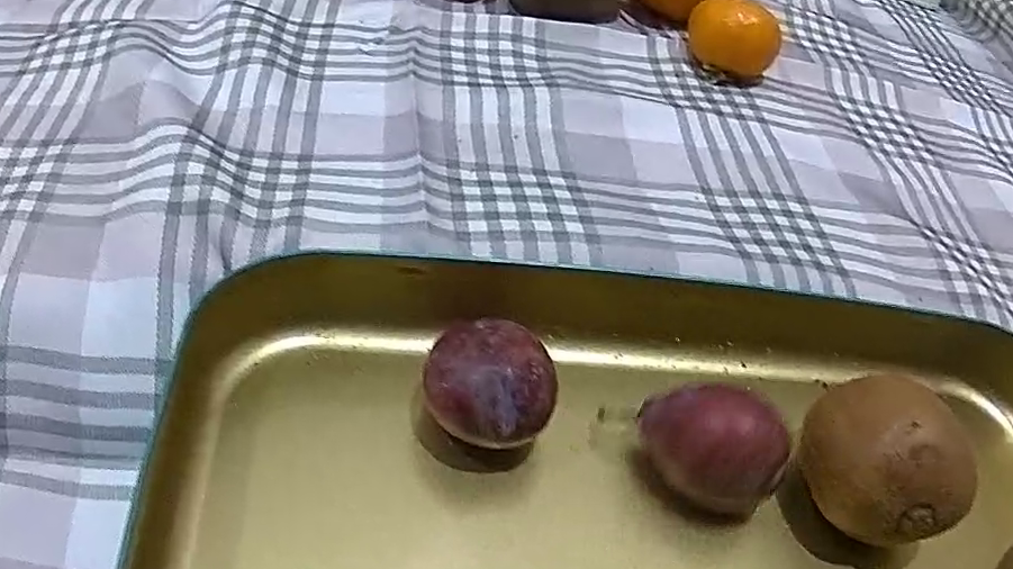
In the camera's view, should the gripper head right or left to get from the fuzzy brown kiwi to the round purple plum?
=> left
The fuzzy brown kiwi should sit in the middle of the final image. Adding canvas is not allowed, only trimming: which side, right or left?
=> left
